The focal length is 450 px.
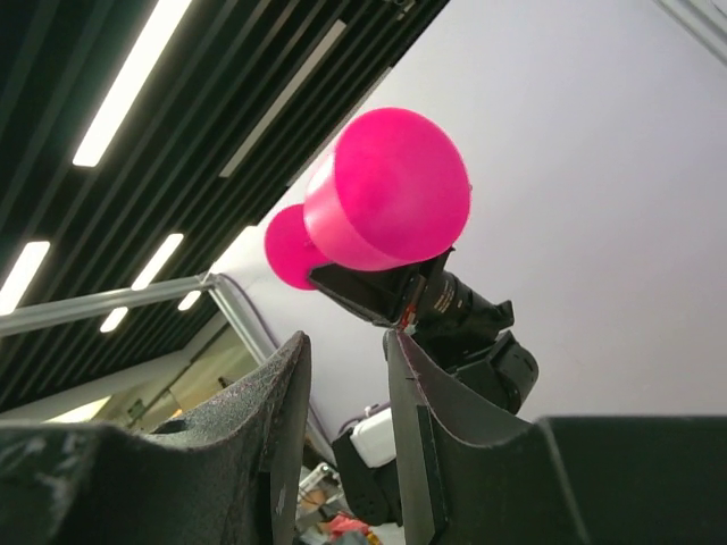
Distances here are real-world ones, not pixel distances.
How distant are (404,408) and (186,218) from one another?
128.28 inches

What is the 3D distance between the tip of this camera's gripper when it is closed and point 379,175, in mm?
120

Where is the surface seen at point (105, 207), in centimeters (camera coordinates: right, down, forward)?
(-142.0, -38.0, 242.7)

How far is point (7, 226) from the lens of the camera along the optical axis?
6.981ft

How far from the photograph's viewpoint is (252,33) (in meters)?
2.176

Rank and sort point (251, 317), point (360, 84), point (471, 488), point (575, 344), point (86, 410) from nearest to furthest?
point (471, 488) < point (575, 344) < point (251, 317) < point (360, 84) < point (86, 410)

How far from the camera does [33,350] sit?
127.89 inches

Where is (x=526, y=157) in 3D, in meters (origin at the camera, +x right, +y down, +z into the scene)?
(0.279, -0.203, 0.757)

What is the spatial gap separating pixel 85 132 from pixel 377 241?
217.7cm

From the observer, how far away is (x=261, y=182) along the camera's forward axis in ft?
10.857

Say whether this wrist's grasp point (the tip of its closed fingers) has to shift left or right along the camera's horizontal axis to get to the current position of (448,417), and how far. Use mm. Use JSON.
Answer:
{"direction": "right", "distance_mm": 18}

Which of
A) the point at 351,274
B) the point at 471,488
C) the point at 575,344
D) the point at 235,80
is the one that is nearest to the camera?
the point at 471,488

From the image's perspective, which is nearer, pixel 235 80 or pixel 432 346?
pixel 432 346

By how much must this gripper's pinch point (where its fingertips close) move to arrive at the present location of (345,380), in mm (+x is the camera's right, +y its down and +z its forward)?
(-35, 213, 843)

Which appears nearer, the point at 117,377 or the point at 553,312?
the point at 553,312

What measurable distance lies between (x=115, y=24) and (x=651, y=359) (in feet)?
6.720

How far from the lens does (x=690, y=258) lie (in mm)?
673

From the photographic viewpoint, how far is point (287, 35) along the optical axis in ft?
7.649

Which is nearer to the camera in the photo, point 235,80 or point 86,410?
point 235,80

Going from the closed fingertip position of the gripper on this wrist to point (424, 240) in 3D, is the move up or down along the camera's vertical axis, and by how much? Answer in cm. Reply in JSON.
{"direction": "up", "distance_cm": 4.0}

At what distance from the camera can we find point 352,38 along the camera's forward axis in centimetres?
265.0

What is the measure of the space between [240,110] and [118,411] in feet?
12.950

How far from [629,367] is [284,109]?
2.567 m

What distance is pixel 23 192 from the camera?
6.680 ft

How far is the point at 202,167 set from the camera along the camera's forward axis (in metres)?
2.732

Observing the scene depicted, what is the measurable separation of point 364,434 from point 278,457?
0.496 metres

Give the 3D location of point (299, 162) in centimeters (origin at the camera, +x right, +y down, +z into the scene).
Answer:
(-49.6, -87.8, 344.6)
